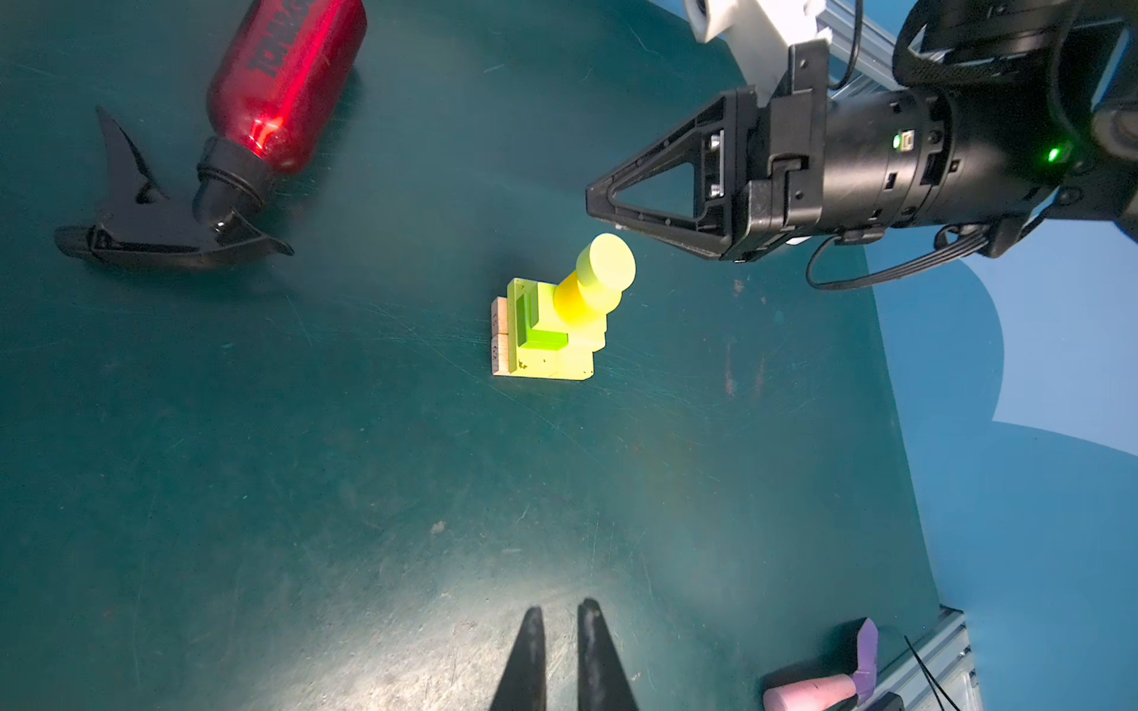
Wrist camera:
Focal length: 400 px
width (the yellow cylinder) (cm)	2.9
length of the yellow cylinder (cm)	5.6
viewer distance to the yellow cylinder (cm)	22.8
